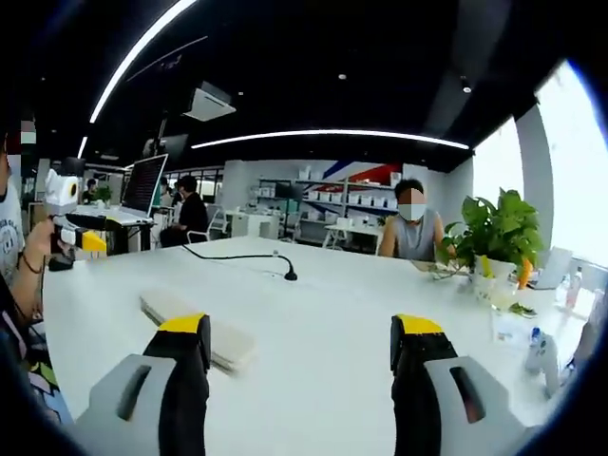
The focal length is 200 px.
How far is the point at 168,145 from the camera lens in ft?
5.08

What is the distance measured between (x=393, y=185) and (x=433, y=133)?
1.80m

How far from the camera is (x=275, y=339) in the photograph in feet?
0.90

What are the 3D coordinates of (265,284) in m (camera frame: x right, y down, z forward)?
(-0.093, 0.148, 0.501)

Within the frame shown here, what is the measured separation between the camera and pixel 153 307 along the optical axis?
239 mm

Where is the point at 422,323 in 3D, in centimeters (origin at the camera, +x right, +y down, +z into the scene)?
(6.4, 5.1, 8.3)

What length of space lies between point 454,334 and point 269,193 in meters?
5.66

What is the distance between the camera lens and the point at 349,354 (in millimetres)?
246

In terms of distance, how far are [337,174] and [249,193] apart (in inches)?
103.87

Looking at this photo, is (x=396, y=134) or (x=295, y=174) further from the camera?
(x=295, y=174)

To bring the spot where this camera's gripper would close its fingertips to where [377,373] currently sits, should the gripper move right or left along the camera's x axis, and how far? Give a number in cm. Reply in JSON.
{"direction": "right", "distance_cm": 9.0}

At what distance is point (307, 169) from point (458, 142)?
3851mm

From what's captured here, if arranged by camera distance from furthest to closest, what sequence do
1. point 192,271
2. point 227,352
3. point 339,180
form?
point 339,180 → point 192,271 → point 227,352

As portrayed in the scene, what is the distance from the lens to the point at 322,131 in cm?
363.0

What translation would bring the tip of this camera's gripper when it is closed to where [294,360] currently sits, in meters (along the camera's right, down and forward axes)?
(-0.020, 0.125, 0.101)

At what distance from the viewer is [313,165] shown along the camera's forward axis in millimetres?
5365

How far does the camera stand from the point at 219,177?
576.6 cm

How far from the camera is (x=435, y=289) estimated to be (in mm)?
525

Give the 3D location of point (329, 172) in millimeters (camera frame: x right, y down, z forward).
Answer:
(754, -1494, 5243)

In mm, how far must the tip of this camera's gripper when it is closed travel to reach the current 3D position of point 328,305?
316

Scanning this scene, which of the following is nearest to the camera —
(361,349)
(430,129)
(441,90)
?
(361,349)

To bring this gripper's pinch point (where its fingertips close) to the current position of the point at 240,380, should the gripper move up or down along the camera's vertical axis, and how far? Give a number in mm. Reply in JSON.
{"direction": "down", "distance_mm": 123}

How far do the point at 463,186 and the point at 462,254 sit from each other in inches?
162.01

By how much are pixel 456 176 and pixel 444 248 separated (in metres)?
4.50

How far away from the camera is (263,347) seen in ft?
0.82

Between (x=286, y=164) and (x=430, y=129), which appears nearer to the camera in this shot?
(x=430, y=129)

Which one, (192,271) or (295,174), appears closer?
(192,271)
